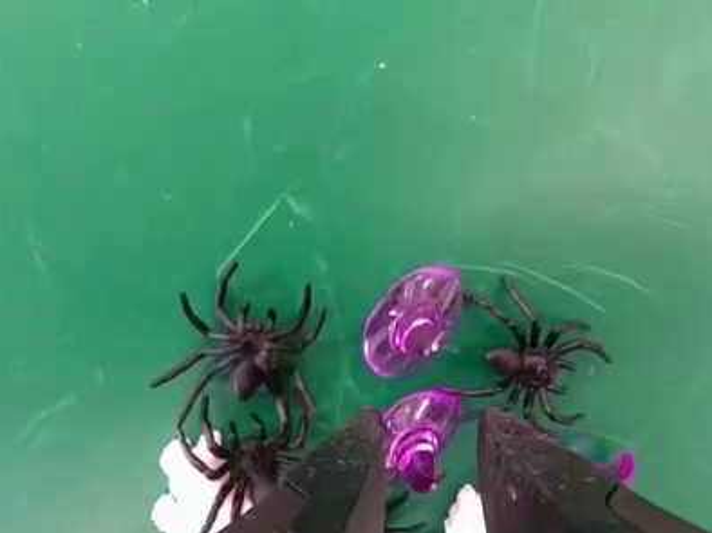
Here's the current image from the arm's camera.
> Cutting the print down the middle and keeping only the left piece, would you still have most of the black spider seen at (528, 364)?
no
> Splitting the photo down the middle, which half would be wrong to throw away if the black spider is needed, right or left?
right
